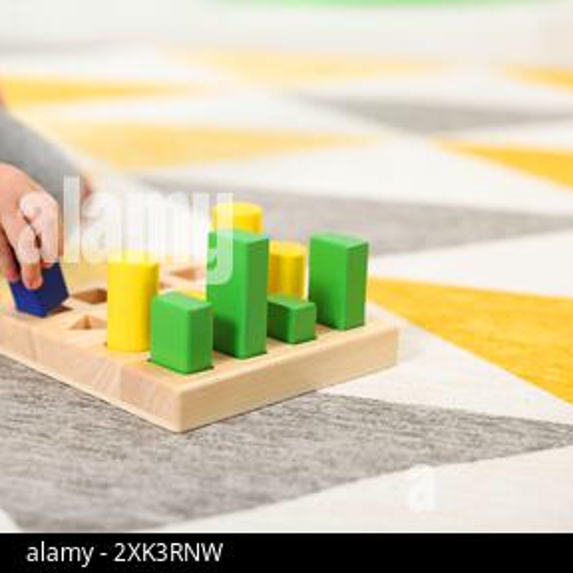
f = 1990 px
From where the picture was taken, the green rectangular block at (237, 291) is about 1.19 meters away.
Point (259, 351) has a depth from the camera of 1.21 meters.
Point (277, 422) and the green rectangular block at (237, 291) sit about 0.08 meters from each other.
